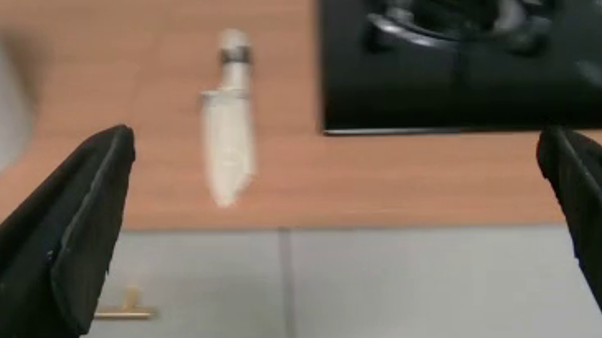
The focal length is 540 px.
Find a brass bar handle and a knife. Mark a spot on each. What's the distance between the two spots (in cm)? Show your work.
Brass bar handle: at (131, 310), depth ≈ 52.3 cm
Knife: at (226, 103), depth ≈ 51.5 cm
Difference in the image plane ≈ 22.2 cm
Depth difference = 52.3 − 51.5 = 0.8 cm
Straight-line distance = √(difference in the image plane² + depth difference²) = √(22.2² + 0.8²) = 22.2 cm
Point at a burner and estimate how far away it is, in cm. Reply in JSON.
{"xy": [446, 12], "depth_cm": 63.7}
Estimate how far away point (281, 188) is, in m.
0.449
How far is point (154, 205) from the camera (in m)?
0.438
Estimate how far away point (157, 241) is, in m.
0.443
